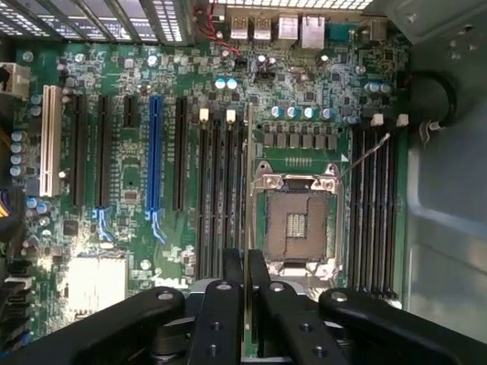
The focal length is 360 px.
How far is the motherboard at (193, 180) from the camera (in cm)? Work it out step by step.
Real size ≈ 30.8 cm
Edge pixels: (25, 190), (405, 168)
Size in the image = √((405 - 25)² + (190 - 168)²) = 381 px
Distance = focal length × real size / size in the image = 360 × 30.8 / 381 = 29.1 cm
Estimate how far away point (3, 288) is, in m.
0.27
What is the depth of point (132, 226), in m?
0.29
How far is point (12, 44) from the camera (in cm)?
28.8
